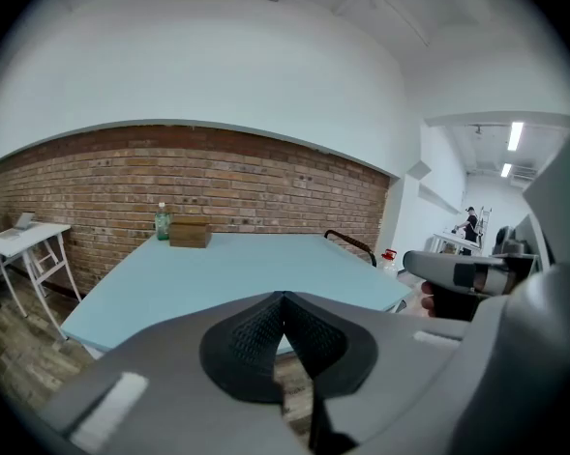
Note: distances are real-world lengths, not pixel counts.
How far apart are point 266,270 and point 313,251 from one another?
350 millimetres

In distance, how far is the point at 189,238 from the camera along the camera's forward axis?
2.043 ft

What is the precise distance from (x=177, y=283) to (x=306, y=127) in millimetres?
1017

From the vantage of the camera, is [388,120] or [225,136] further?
[388,120]

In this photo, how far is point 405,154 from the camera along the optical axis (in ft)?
3.747

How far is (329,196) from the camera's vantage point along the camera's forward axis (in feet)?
3.733

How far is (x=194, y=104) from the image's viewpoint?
1.762 ft

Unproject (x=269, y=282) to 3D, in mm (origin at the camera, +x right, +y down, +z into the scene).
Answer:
(-55, 200, 508)

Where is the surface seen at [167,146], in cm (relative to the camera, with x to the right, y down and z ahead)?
(-69.5, -47.6, 64.5)

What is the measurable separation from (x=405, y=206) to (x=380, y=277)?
1175 millimetres

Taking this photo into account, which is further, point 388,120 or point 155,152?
point 388,120

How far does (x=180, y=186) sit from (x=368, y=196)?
155.4cm

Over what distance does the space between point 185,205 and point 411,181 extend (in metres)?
2.077

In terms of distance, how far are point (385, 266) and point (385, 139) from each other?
3.680 ft

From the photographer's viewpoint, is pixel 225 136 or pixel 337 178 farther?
pixel 337 178

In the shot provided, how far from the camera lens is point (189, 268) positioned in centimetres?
49.2

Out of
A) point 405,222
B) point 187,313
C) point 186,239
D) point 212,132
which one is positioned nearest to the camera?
point 187,313

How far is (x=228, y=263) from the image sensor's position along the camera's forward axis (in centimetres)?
58.5

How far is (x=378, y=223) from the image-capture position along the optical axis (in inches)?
57.79

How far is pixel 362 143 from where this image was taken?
3.141 feet

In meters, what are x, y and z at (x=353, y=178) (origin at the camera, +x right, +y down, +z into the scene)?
(0.610, -0.433, 1.179)

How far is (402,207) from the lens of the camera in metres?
1.279

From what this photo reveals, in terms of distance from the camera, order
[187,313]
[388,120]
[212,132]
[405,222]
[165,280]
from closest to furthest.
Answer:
[187,313] < [165,280] < [212,132] < [388,120] < [405,222]
